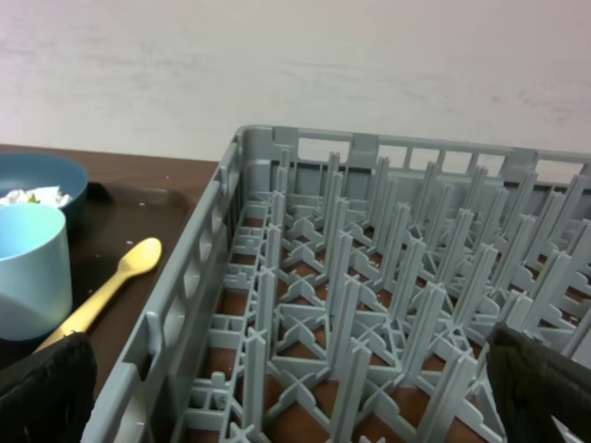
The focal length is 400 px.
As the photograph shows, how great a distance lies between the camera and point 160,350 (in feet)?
0.666

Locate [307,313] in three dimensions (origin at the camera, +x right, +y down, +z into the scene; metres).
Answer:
(0.009, 0.075, 0.330)

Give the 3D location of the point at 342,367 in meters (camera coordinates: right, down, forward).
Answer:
(0.033, 0.103, 0.284)

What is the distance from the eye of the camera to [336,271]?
12.81 inches

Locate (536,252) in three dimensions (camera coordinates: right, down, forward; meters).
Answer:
(0.256, 0.033, 0.430)

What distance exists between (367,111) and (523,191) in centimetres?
23.0

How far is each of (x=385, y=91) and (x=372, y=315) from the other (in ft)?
1.166

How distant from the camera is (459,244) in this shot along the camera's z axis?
355 mm

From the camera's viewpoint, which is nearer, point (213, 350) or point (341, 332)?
point (341, 332)

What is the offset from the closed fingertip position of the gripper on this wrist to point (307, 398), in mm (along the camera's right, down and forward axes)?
(11, 80, 164)

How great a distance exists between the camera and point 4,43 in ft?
1.762

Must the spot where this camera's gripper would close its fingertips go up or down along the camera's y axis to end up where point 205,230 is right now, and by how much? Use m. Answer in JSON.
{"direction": "up", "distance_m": 0.027}

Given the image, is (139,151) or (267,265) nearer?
(267,265)

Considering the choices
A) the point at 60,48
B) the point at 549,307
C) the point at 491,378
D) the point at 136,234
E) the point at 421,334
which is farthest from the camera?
the point at 60,48

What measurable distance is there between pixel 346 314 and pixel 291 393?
6.2 centimetres

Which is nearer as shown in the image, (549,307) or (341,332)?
(341,332)

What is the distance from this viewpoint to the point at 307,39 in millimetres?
531

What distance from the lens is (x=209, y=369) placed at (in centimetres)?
28.4

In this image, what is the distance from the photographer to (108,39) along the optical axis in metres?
0.533

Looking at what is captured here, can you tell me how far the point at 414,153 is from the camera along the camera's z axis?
0.503m

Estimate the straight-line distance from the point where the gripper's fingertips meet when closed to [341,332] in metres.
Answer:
0.191

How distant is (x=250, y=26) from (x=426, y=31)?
23.0 centimetres

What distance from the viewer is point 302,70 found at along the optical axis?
21.69 inches

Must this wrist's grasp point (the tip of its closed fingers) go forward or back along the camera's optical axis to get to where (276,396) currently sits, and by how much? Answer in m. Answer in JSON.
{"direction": "forward", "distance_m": 0.173}

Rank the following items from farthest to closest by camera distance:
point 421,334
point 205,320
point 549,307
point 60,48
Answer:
point 60,48
point 549,307
point 205,320
point 421,334

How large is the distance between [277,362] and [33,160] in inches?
15.43

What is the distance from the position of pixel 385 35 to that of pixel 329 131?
0.168 m
